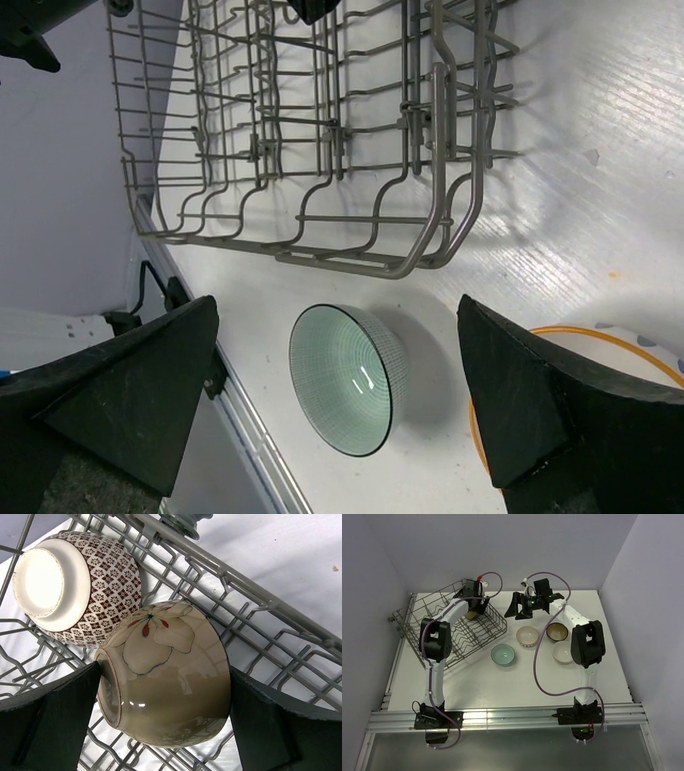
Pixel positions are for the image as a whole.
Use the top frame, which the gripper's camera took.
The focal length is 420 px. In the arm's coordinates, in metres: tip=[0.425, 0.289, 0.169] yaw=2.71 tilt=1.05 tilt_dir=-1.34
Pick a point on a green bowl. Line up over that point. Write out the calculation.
Green bowl: pixel (347, 375)
Where the gripper would land: (531, 264)
Gap right in the image: about -0.143 m
Gap up in the image: about -0.108 m
Image right, in the arm's axes = (cos(yaw), sin(yaw)) = (cos(2.71), sin(2.71)) = (-0.908, 0.418)
Image up, in the arm's axes = (-sin(yaw), cos(yaw)) = (-0.418, -0.908)
Move = gap right * image right + gap up * image up = -0.143 * (-0.908, 0.418) + (-0.108) * (-0.418, -0.908) = (0.175, 0.038) m
New position = tip + move = (0.425, 0.289) + (0.175, 0.038) = (0.600, 0.327) m
Distance to move = sqrt(0.175^2 + 0.038^2) = 0.179 m
Already lined up (within 0.02 m)? 0.179 >= 0.02, so no
